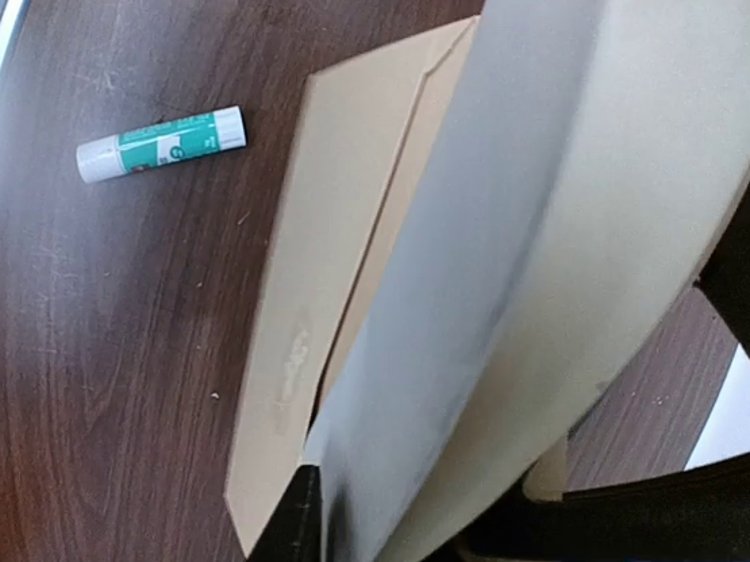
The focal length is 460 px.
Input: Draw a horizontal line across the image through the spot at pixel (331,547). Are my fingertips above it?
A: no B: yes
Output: B: yes
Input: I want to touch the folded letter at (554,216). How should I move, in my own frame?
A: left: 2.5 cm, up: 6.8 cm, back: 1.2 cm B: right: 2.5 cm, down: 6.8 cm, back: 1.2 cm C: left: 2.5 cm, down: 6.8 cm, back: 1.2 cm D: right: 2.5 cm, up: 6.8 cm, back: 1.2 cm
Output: D: right: 2.5 cm, up: 6.8 cm, back: 1.2 cm
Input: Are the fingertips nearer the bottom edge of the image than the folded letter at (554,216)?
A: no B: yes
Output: B: yes
